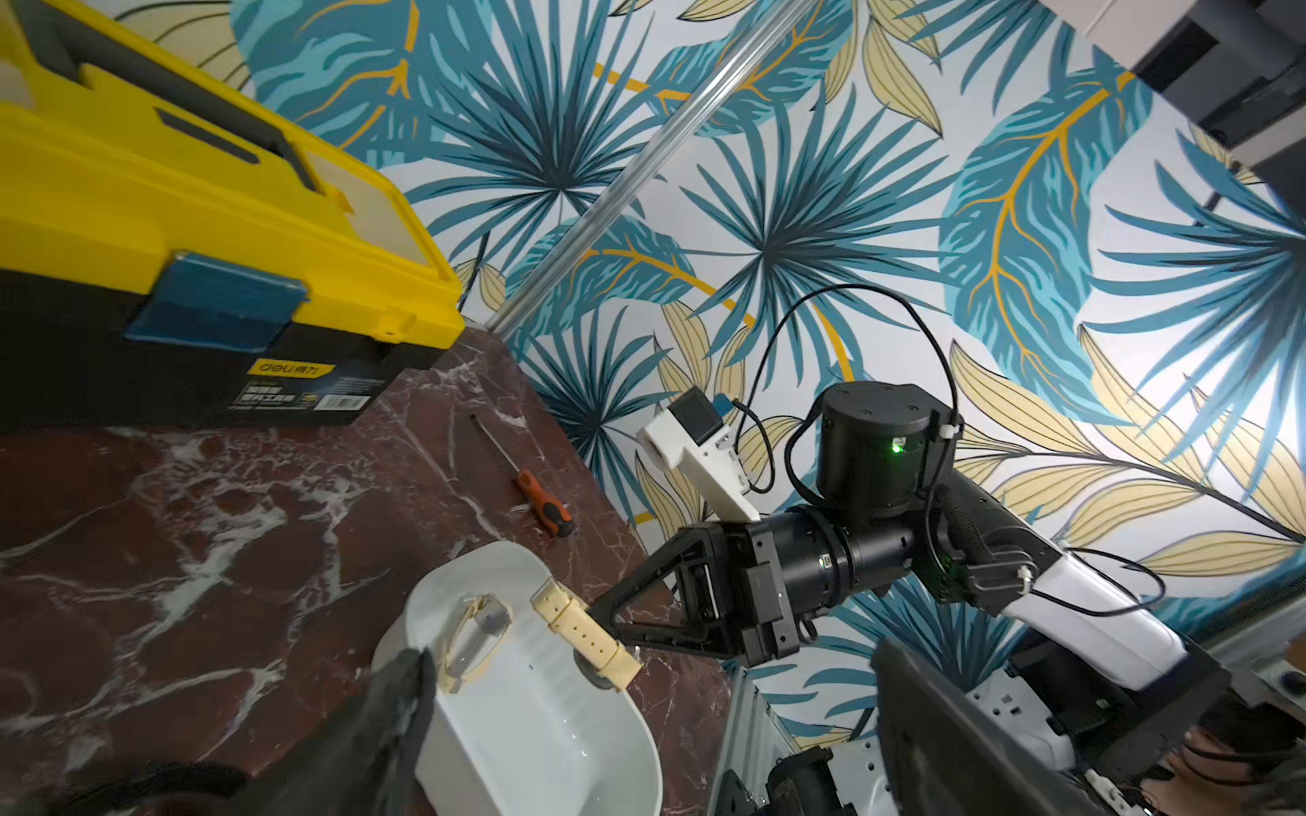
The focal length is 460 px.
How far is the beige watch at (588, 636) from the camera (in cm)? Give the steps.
Real span ≈ 6.9 cm
Opposite edges: (540, 590), (632, 679)
Apparent span = sqrt((632 - 540)^2 + (679 - 590)^2) = 128 px
Depth = focal length * real span / apparent span = 460 * 6.9 / 128 = 24.8 cm
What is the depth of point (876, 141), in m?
0.707
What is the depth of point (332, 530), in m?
0.370
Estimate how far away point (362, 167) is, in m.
0.397
